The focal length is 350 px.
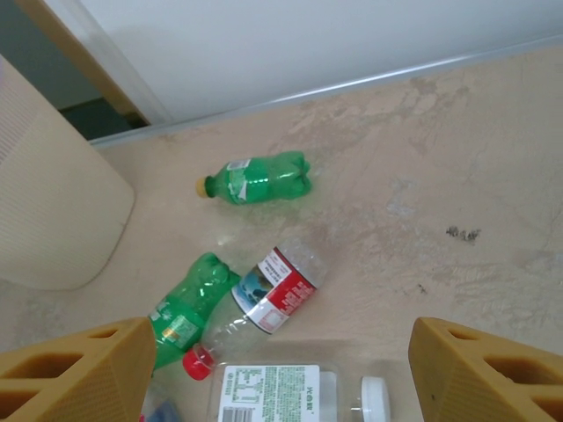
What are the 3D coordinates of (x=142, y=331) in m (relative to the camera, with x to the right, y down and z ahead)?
(-0.035, 0.031, 0.087)

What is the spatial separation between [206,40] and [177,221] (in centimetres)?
33.2

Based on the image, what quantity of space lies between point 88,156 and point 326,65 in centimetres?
42.4

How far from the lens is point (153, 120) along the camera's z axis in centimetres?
80.6

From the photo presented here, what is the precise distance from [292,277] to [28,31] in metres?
2.821

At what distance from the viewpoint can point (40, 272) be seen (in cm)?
47.6

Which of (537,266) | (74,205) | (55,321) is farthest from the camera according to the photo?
(55,321)

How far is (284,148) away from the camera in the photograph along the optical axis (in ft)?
1.736

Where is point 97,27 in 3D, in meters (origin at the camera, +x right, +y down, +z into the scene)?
(-0.332, -0.331, 0.626)

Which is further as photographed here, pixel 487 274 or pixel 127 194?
pixel 127 194

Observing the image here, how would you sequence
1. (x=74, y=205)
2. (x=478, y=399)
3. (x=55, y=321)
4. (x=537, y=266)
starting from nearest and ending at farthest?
(x=478, y=399) → (x=537, y=266) → (x=74, y=205) → (x=55, y=321)

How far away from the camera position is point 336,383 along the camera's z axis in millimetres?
303

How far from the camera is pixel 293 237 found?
0.433 metres

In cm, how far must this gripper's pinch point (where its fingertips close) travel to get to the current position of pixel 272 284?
24.2

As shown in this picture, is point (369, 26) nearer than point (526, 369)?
No

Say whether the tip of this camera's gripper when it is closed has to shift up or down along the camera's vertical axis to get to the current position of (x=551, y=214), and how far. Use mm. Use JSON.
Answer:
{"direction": "up", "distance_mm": 29}

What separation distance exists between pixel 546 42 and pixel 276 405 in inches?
21.85

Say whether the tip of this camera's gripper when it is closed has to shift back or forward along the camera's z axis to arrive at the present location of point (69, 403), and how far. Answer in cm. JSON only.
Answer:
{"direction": "back", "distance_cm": 3.4}

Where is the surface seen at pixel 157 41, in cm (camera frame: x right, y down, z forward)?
(-22.5, -30.8, 63.3)

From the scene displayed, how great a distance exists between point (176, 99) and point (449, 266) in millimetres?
634

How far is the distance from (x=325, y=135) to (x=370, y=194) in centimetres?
13.2

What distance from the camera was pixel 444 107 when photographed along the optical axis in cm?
45.9

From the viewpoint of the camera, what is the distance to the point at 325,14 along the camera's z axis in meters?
0.547

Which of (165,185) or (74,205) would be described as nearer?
(74,205)

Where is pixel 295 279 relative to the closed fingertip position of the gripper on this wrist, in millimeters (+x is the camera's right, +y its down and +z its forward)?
(14, 33, 237)

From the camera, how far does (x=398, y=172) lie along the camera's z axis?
1.406 ft

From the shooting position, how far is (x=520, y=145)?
0.388 m
